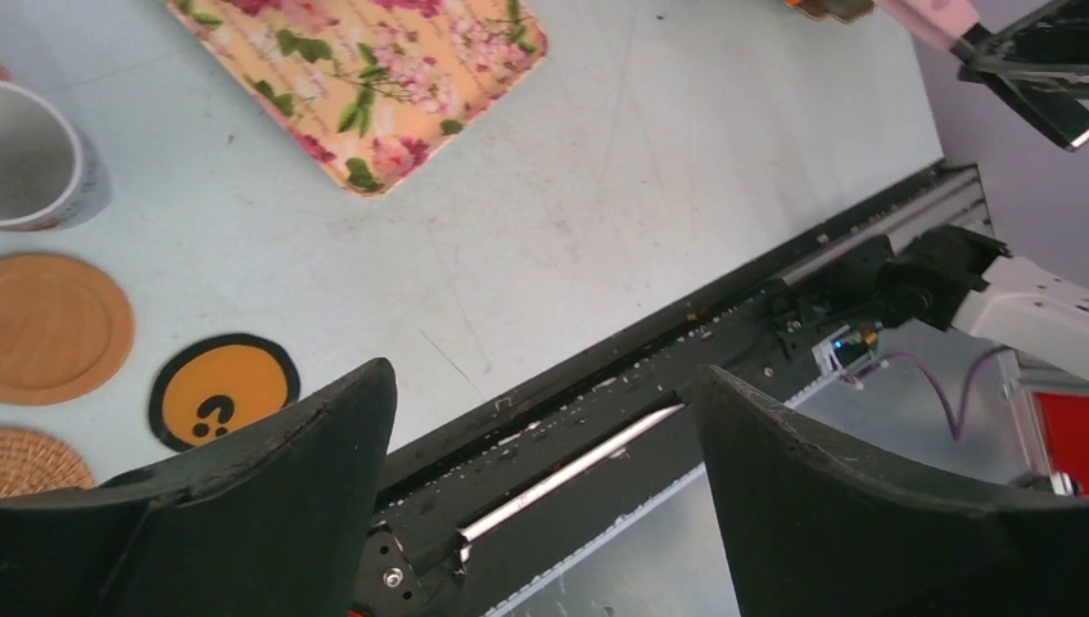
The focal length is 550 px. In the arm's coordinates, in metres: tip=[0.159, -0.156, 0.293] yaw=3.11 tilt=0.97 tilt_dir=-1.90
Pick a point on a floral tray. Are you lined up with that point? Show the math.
Floral tray: pixel (373, 73)
Going straight down, the gripper lands at: (390, 342)
Error right in the image ≈ -0.016 m
Error up in the image ≈ 0.199 m
Image right, in the arm's axes = (cos(yaw), sin(yaw)) = (cos(3.11), sin(3.11)) = (-1.000, 0.032)
Image up, in the arm's axes = (-sin(yaw), cos(yaw)) = (-0.032, -1.000)
Move = error right × image right + error up × image up = -0.016 × (-1.000, 0.032) + 0.199 × (-0.032, -1.000) = (0.010, -0.200) m
Goal = tip + move = (0.159, -0.156) + (0.010, -0.200) = (0.169, -0.356) m
Length of the move = √(0.010² + (-0.200)²) = 0.200 m
Lined up (within 0.02 m)? 0.200 ≥ 0.02, so no
